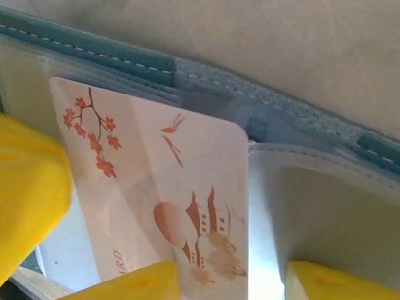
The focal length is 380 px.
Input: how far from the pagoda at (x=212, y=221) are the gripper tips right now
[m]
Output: Close to 0.019m.
